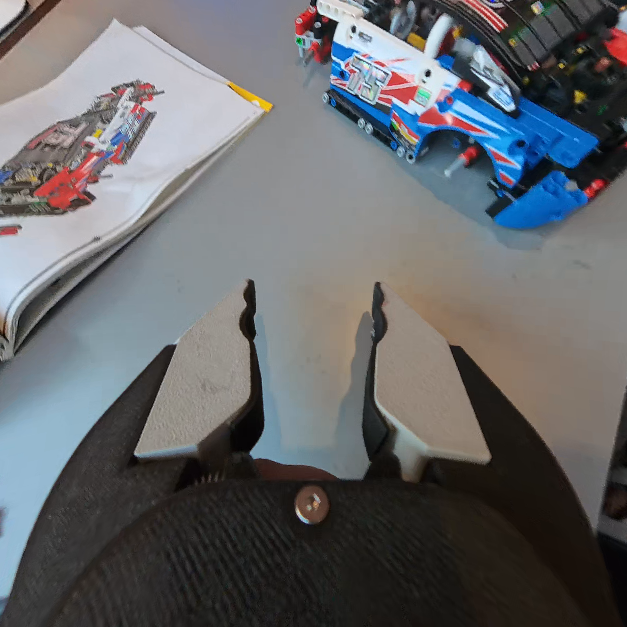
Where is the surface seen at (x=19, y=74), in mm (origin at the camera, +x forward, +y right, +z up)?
(269, -284, 231)

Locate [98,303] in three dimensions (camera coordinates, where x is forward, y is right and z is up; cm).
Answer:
(19.7, -15.0, 0.7)

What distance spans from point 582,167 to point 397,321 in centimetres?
15.4

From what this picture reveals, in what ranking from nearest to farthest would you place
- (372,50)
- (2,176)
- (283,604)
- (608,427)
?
(283,604) → (608,427) → (372,50) → (2,176)

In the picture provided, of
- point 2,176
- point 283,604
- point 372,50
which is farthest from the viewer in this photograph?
point 2,176

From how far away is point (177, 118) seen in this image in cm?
23.6

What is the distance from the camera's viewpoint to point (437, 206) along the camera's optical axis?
0.197 meters

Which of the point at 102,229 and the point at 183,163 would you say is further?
the point at 183,163

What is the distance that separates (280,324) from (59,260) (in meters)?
0.148

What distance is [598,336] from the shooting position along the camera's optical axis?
16.5 cm

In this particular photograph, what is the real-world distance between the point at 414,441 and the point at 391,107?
8.59 inches

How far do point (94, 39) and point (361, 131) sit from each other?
0.956 feet

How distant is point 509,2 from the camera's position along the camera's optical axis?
148mm

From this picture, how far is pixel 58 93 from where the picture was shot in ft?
0.831

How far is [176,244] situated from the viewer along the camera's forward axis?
20.6cm

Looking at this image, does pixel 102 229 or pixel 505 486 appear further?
pixel 102 229

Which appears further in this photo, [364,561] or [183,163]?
[183,163]

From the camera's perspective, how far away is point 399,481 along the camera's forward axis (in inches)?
2.12

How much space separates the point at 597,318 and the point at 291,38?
13.00 inches

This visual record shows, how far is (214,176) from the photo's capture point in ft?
0.719

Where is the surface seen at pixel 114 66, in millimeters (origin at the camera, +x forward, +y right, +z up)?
(257, -184, 229)

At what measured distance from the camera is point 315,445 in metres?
0.162

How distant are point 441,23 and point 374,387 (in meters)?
0.210
